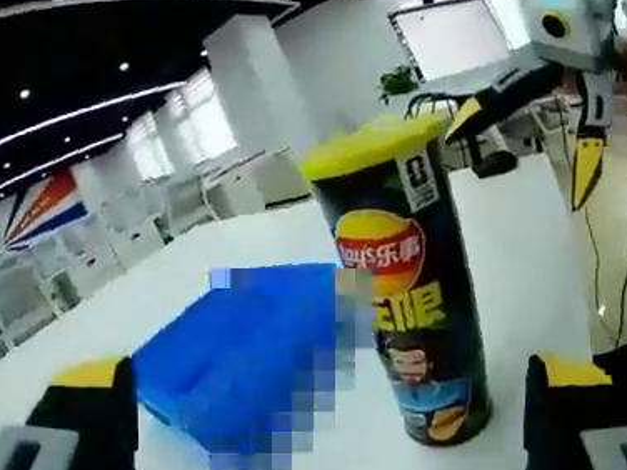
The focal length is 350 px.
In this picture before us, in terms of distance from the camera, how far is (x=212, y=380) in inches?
10.15

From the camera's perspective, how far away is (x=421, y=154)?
0.459 ft

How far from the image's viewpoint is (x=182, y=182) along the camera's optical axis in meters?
2.736

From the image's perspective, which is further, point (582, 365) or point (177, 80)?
point (177, 80)

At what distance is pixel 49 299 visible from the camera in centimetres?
178.6

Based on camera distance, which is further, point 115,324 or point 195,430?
point 115,324

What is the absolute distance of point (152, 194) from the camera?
256.8 cm

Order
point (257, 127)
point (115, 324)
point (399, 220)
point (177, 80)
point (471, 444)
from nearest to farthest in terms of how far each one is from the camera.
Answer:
1. point (399, 220)
2. point (471, 444)
3. point (115, 324)
4. point (257, 127)
5. point (177, 80)

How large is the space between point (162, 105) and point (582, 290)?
6.777 metres

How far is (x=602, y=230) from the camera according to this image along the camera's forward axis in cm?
138.4

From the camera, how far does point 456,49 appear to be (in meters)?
0.821

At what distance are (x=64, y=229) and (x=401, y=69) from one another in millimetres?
2917

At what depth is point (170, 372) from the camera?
0.954 feet

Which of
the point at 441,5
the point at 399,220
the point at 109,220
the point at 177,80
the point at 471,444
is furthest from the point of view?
the point at 177,80

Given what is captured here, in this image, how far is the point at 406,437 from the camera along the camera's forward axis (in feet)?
0.749

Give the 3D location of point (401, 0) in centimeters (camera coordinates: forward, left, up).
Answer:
(383.9, -115.7, 311.2)

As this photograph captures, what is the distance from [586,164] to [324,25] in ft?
17.102

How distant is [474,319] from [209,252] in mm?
832

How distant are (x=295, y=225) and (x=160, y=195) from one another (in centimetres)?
215.2

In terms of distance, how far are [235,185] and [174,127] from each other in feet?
11.600

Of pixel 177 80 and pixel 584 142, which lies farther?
pixel 177 80

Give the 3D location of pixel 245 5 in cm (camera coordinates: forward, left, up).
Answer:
(391.4, 95.3, 302.4)

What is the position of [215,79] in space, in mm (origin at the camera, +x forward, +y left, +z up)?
(4496, 1413, 2169)
